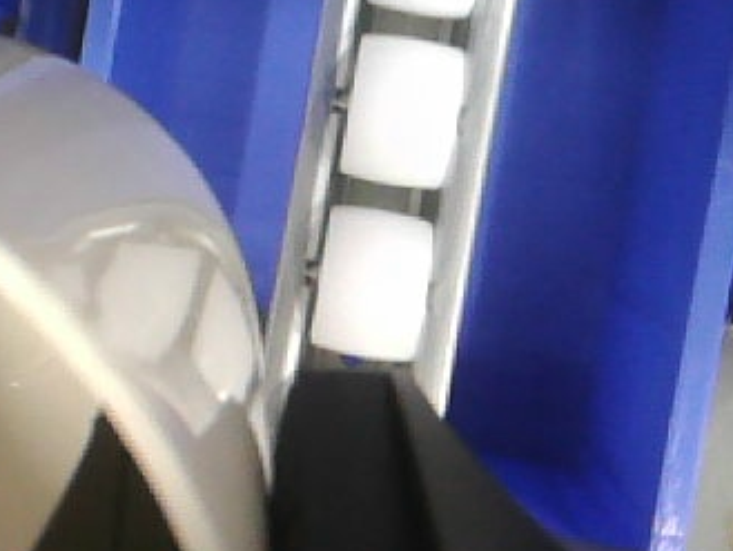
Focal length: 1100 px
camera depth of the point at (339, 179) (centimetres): 23.5
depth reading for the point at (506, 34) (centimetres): 23.4
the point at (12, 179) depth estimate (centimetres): 8.9
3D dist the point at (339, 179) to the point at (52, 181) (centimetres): 14.2
